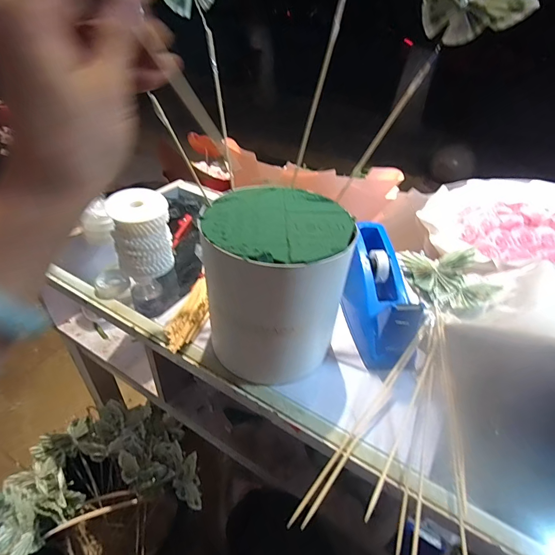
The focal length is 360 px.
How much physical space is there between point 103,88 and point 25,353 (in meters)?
1.431

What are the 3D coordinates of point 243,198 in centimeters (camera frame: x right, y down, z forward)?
(-4.1, -9.5, 43.2)

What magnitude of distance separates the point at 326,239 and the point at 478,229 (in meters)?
0.646

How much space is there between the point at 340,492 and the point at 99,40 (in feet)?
1.820

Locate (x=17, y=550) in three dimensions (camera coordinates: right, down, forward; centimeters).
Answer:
(-45.0, 47.3, 62.1)

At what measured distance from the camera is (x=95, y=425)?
30.11 inches

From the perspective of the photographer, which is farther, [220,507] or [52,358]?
[52,358]

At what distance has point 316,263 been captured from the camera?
0.342 metres

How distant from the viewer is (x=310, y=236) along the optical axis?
1.213 ft

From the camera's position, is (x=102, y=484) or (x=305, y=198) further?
(x=102, y=484)

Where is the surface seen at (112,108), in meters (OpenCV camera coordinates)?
(-0.082, -0.084, 0.178)

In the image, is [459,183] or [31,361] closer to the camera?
[459,183]

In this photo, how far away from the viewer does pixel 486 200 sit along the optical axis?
95.4 cm

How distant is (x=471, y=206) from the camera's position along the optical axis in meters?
0.936

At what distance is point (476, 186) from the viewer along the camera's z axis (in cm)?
99.5

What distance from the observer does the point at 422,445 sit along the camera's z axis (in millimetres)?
408

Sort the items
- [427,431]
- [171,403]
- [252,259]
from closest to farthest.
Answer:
[252,259]
[427,431]
[171,403]

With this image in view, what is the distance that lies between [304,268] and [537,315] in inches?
11.42

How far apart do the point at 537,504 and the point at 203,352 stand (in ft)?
1.443

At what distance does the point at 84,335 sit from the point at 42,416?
0.733 metres

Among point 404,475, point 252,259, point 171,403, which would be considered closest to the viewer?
point 252,259

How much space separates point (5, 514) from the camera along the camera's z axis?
0.643 m
